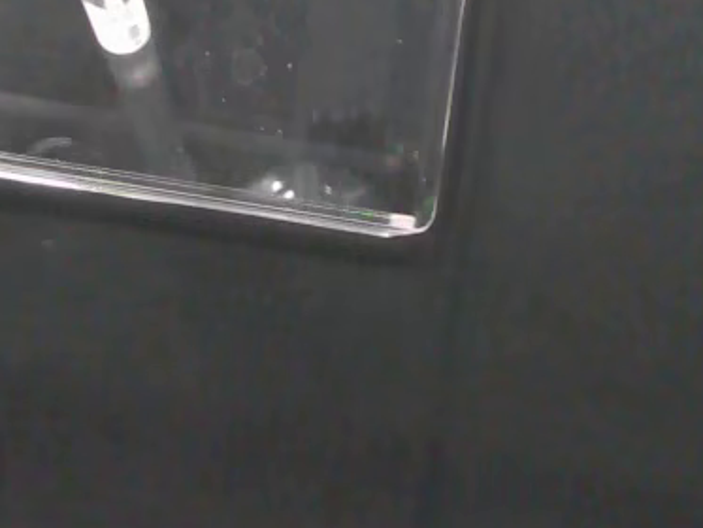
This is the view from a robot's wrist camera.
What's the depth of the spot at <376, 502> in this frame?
Its depth is about 31.0 cm.
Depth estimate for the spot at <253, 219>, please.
Maybe 32.8 cm.
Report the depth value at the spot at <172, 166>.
Roughly 32.9 cm from the viewpoint.
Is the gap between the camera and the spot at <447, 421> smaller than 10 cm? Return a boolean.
false
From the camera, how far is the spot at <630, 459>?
I'd say 31.6 cm.
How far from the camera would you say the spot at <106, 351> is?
Close to 31.7 cm.
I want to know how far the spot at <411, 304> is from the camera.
I'd estimate 32.4 cm.
